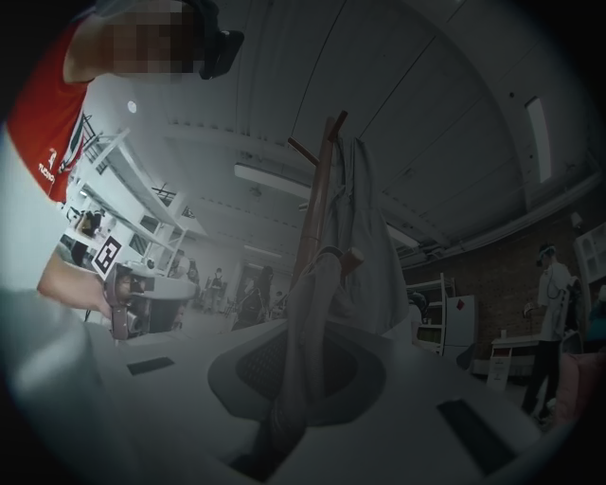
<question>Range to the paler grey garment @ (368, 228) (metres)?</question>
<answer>0.23 m.</answer>
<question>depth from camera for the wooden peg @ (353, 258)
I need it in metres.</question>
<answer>0.12 m.</answer>
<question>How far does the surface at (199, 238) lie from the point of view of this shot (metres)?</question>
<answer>4.28 m.</answer>
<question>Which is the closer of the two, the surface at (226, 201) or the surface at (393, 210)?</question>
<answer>The surface at (393, 210).</answer>
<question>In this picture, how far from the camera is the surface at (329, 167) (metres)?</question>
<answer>0.28 m.</answer>
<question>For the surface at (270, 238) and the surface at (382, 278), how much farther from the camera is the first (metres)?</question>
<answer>3.94 m.</answer>
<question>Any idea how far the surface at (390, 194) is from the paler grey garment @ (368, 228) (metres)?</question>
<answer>2.37 m.</answer>
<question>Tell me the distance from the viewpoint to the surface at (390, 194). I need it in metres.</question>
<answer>2.06 m.</answer>
